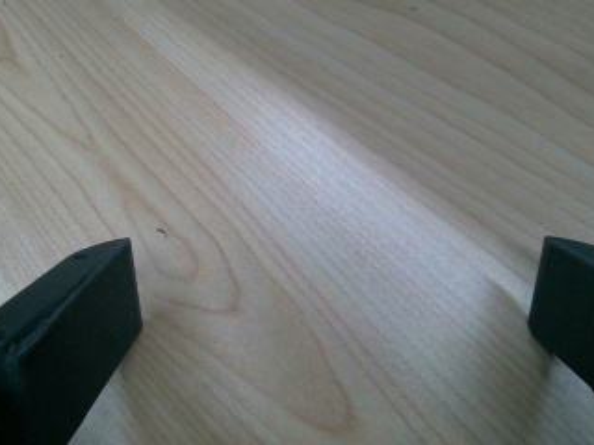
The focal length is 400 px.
closer to viewer point column 580, row 334 vs point column 171, row 212: point column 580, row 334
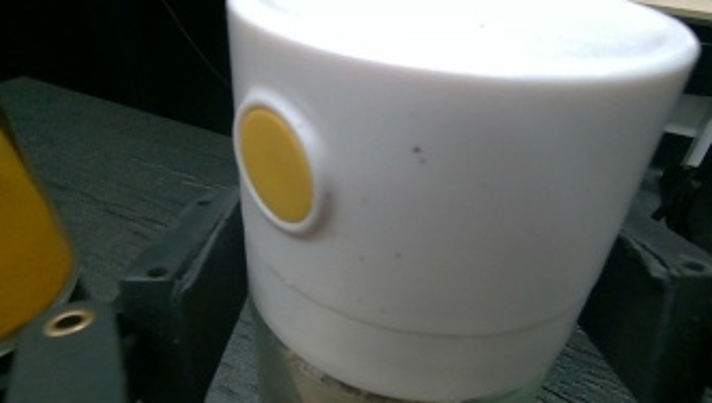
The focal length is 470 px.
closer to viewer point column 700, row 352 vs point column 693, row 129: point column 700, row 352
